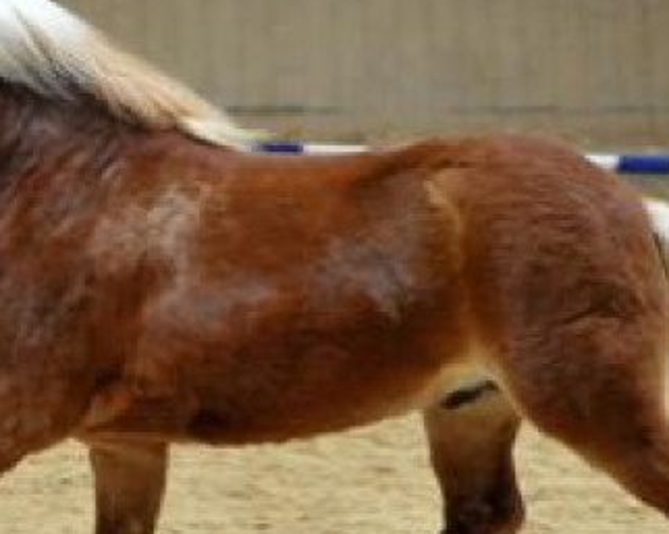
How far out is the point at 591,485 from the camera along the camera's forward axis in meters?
15.6

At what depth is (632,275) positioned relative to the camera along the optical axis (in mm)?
10392

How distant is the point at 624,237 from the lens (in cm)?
1045

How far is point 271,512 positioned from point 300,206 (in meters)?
4.24

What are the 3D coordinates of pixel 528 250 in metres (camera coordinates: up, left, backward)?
(0.03, -0.35, -10.30)

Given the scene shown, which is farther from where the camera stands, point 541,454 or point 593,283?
point 541,454

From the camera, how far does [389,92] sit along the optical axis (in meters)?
28.7

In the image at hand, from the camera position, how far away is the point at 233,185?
10.8m

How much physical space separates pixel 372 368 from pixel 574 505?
14.9 feet

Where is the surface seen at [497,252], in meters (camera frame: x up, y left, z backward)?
(0.03, -0.30, -10.33)

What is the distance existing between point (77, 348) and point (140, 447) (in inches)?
28.8

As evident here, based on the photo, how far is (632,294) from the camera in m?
10.4

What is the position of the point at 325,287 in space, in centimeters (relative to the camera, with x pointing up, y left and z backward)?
(-4, 2, -1052)

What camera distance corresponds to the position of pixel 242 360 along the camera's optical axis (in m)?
10.5

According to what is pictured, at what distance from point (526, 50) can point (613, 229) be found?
1885cm

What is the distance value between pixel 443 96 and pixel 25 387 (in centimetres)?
1838

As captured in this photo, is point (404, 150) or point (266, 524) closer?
point (404, 150)

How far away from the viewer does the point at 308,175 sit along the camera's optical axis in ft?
35.5

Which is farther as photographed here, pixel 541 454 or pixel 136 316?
pixel 541 454

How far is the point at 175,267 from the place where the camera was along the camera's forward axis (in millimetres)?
10669

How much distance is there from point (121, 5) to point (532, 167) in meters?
17.6
